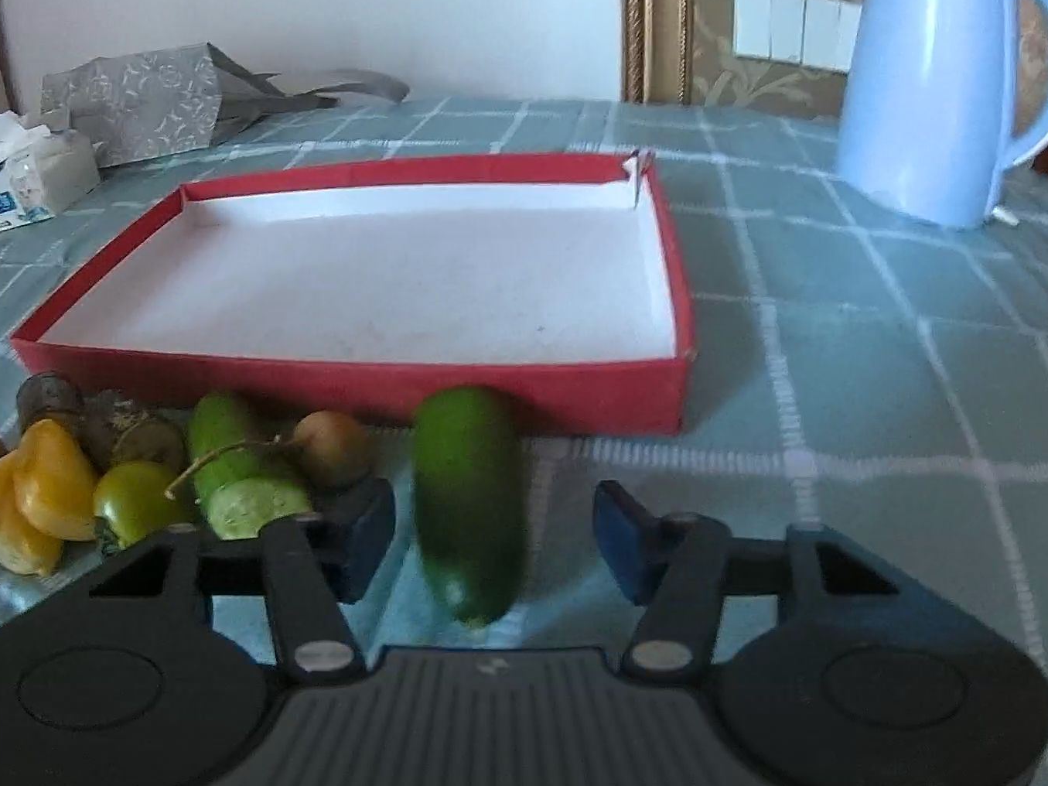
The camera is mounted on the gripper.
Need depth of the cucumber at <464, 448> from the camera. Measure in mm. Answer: 163
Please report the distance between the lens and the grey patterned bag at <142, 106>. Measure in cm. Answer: 52
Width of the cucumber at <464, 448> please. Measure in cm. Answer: 3
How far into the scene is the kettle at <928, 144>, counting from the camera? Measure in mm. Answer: 315
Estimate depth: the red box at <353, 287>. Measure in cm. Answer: 29
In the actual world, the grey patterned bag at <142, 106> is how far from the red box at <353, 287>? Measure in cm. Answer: 46
